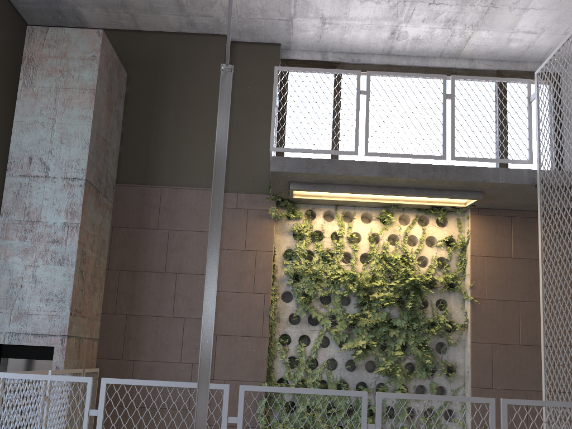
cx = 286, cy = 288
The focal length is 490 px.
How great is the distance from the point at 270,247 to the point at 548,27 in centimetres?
407

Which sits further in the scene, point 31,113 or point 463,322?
point 463,322

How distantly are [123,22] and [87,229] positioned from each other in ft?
9.05

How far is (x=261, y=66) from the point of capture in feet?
20.0

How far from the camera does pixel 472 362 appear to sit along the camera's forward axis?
18.1ft

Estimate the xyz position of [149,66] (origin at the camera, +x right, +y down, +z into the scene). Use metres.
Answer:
(-1.66, -2.70, 5.96)

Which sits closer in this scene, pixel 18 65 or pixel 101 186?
pixel 101 186

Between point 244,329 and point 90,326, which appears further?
point 244,329

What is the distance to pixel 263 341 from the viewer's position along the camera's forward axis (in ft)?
18.3

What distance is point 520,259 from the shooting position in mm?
5691

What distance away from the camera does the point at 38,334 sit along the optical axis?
467 cm

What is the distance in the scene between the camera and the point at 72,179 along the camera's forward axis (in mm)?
4898

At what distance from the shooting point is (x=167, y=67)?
5.96 metres

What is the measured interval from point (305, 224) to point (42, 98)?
10.2 feet

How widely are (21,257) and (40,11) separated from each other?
3.16 m

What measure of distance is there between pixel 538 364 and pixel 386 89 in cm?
379

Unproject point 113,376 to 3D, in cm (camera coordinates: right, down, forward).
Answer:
(-190, 97, 540)

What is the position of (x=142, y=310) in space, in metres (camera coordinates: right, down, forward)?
(-1.62, 0.25, 5.51)

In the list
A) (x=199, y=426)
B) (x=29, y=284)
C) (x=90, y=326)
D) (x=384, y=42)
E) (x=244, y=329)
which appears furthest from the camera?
(x=384, y=42)

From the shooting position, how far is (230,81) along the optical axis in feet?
8.49

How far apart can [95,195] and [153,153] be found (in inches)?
38.7

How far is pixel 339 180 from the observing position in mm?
5140

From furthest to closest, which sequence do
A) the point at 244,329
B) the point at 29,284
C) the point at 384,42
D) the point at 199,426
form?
the point at 384,42, the point at 244,329, the point at 29,284, the point at 199,426
